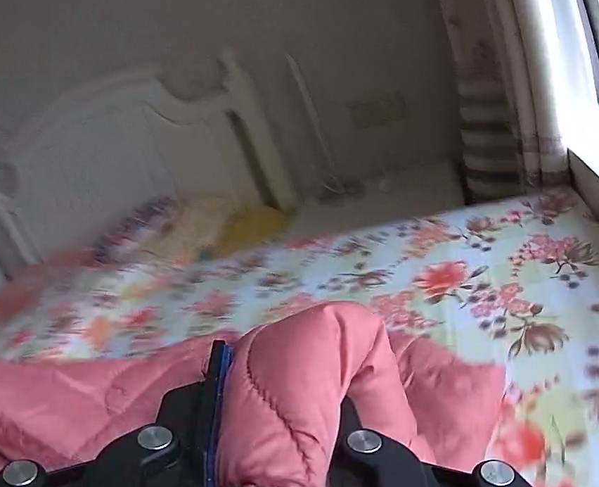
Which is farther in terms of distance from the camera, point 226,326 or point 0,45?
point 0,45

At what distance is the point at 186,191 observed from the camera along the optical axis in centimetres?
156.2

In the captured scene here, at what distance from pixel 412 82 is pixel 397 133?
169 millimetres

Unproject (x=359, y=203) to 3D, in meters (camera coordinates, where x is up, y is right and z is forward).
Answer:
(0.116, 0.177, 1.271)

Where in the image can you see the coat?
(81, 419)

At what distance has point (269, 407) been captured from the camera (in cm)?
9.1

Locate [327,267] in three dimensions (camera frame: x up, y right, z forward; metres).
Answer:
(-0.039, 0.045, 0.708)

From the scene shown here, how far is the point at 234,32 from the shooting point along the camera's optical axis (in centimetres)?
127.1

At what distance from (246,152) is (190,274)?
0.672 meters

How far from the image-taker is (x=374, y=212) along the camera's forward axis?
118.3 cm

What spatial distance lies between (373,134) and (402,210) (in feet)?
1.088

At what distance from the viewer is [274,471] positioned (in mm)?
74

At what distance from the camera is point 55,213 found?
70.14 inches

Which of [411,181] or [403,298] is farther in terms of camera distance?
[411,181]

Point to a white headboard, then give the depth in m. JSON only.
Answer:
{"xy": [125, 137], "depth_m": 1.512}

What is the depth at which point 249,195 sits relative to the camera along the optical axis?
4.949 ft

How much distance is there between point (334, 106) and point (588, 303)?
105.8cm

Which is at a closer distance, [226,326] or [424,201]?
[226,326]

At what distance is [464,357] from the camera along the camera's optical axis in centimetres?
42.9
